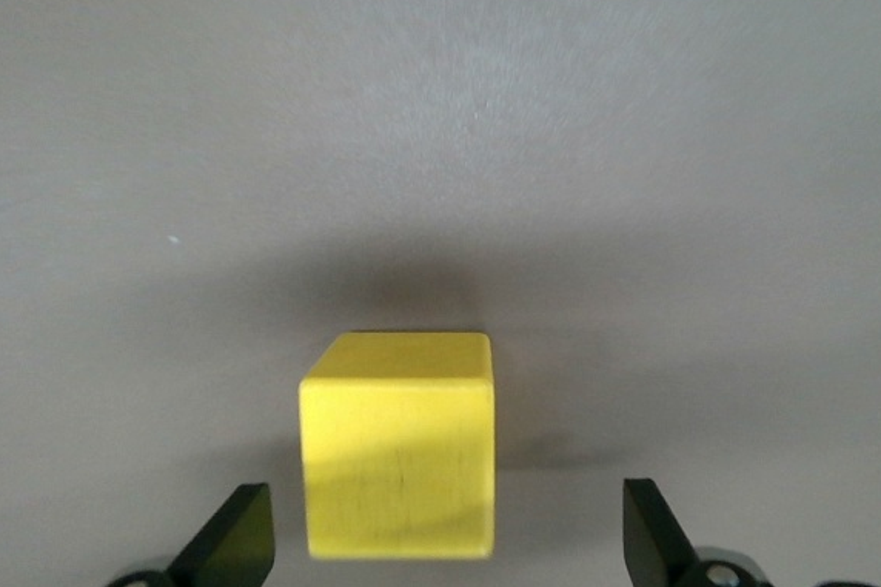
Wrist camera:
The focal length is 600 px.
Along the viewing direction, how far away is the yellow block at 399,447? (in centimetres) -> 15.1 centimetres.
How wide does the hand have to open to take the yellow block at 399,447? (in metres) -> 0.049 metres.
